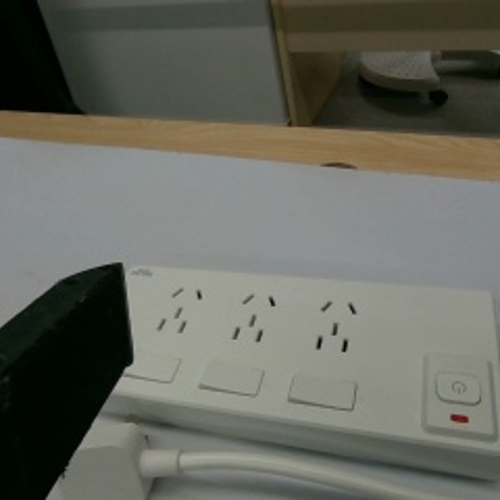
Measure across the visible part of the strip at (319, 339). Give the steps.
Physical size ≈ 8.7 cm
Opposite edges: (303, 447), (328, 280)
Apparent size = √((328 - 303)² + (447 - 280)²) = 169 px
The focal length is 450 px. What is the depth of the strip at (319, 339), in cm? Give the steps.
Distance from the camera = focal length · physical size / apparent size = 450 · 8.7 / 169 = 23.2 cm
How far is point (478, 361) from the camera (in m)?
0.202
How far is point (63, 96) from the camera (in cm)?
129.0
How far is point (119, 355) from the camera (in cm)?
8.7
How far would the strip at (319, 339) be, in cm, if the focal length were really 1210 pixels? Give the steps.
Distance from the camera = focal length · physical size / apparent size = 1210 · 8.7 / 169 = 62.3 cm
